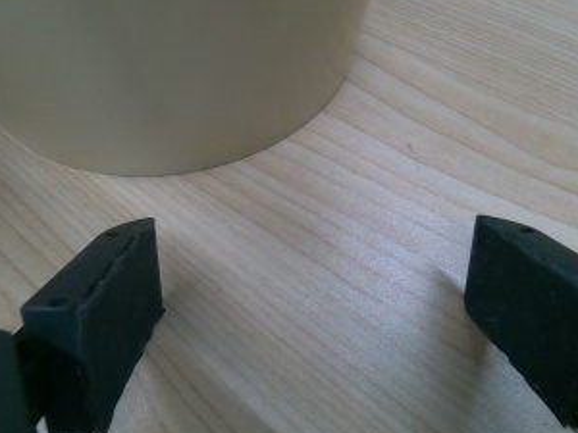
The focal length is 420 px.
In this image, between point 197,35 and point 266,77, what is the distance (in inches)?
0.91

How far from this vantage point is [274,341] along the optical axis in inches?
3.86

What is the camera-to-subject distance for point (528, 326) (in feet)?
0.23

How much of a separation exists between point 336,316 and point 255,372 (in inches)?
0.90

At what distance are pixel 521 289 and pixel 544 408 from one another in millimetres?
39

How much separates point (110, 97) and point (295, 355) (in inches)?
2.78

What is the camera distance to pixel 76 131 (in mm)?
100

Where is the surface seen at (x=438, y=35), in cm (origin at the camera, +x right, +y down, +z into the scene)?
(5.4, -6.5, 15.1)

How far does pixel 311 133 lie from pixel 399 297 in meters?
0.06

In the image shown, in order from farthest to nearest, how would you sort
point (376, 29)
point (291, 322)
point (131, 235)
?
point (376, 29)
point (291, 322)
point (131, 235)

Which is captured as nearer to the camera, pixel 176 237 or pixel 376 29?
pixel 176 237

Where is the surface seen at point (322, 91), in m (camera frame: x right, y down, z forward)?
(0.010, -0.037, 0.125)

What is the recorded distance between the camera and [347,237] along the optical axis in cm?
11.1

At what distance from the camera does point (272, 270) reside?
0.350 ft

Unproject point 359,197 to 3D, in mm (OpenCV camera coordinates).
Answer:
(20, -5, 118)

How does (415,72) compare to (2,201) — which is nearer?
(2,201)

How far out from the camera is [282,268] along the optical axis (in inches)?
4.20

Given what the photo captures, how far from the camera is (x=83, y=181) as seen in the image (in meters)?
0.12

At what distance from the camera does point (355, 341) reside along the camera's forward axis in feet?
0.32

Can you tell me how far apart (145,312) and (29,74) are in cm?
5.4

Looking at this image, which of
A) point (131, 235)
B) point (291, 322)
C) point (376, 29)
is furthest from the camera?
point (376, 29)

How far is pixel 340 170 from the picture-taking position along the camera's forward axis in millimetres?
122
